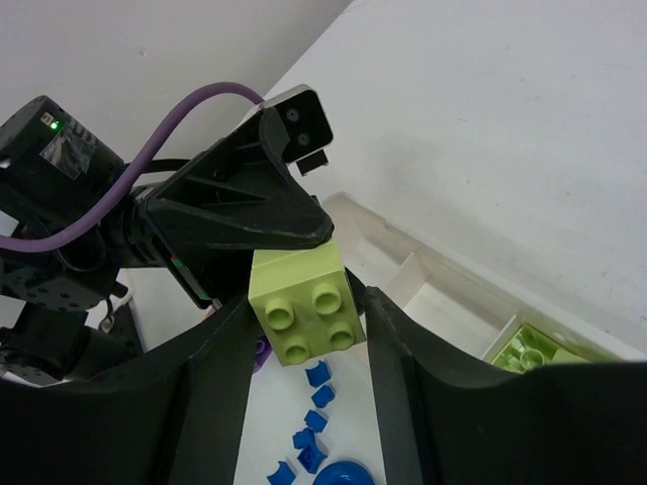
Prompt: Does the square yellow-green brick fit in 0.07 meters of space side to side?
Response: Yes.

